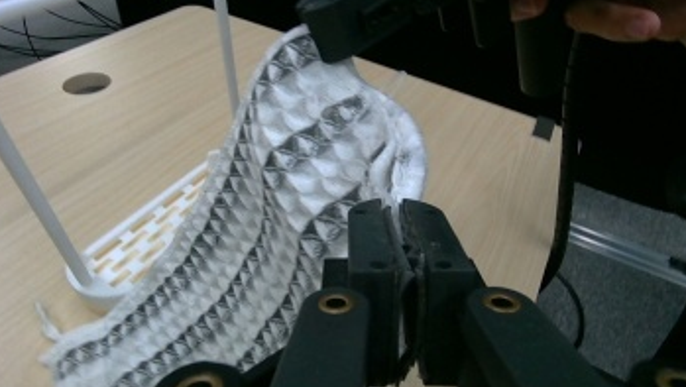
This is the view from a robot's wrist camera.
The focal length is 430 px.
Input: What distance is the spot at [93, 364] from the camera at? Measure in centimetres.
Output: 23 cm
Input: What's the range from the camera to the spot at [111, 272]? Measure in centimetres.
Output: 30 cm
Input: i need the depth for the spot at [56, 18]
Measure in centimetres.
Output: 196 cm
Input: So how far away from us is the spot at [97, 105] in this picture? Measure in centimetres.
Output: 47 cm
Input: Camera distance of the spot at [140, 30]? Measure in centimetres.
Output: 60 cm
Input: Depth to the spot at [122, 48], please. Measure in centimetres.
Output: 56 cm
